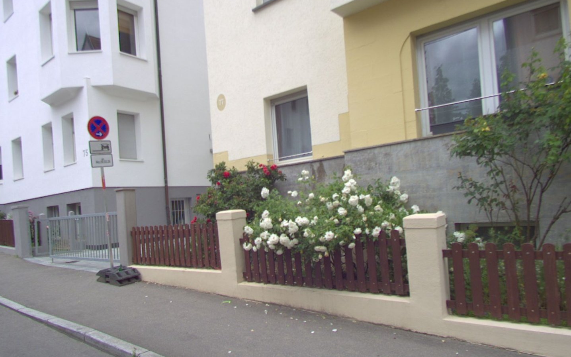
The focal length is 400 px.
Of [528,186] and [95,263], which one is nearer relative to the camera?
[528,186]

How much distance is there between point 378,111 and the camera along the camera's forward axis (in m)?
6.41

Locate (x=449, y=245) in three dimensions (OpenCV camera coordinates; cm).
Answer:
(156, 63, 397)

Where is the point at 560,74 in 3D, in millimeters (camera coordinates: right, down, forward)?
(3019, -1103, 4832)

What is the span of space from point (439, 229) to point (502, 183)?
1.38m

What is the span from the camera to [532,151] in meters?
5.09

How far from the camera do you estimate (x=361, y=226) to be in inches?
171

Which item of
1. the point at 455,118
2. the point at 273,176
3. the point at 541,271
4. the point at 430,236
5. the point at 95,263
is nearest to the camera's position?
the point at 430,236

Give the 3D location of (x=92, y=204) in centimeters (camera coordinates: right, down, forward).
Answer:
(-577, 74, 1136)

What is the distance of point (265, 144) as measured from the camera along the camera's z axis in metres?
8.34

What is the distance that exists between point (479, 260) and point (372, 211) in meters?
1.14

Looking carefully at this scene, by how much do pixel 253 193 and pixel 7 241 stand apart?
27.5 ft

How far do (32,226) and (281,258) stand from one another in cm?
766

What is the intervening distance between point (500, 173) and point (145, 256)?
558 centimetres

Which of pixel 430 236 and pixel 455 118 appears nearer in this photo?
pixel 430 236

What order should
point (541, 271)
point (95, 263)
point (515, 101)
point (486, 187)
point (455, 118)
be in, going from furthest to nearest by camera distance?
1. point (95, 263)
2. point (455, 118)
3. point (486, 187)
4. point (515, 101)
5. point (541, 271)

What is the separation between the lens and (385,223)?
461 centimetres

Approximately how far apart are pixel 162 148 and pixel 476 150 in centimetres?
1079

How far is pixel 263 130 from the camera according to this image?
8370mm

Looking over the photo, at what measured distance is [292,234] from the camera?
15.5ft

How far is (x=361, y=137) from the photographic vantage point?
21.5 ft

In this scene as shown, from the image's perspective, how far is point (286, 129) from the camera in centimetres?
870

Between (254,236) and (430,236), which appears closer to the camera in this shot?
(430,236)
